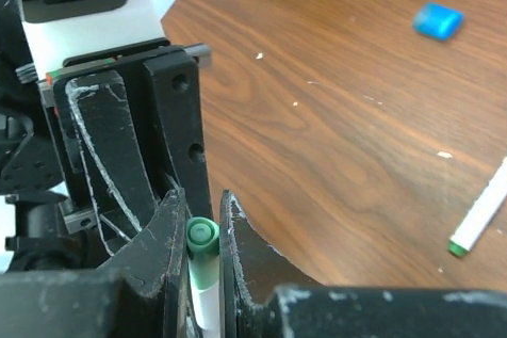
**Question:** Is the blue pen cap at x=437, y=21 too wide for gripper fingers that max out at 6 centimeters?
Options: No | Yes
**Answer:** No

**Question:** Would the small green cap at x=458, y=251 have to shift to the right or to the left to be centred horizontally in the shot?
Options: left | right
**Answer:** left

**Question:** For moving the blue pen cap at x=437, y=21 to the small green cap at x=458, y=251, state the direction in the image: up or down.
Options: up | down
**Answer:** down

